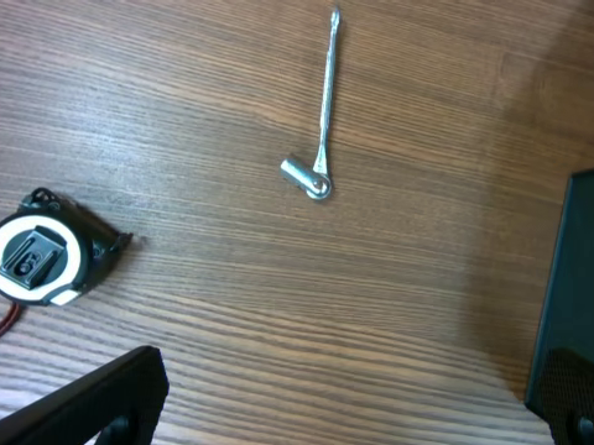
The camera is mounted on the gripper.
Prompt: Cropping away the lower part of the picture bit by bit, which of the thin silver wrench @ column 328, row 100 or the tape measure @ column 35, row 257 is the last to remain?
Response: the thin silver wrench

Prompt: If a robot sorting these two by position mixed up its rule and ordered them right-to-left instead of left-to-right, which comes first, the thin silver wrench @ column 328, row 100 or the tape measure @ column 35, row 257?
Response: the thin silver wrench

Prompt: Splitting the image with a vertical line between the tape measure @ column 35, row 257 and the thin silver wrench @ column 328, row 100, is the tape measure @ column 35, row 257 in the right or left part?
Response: left

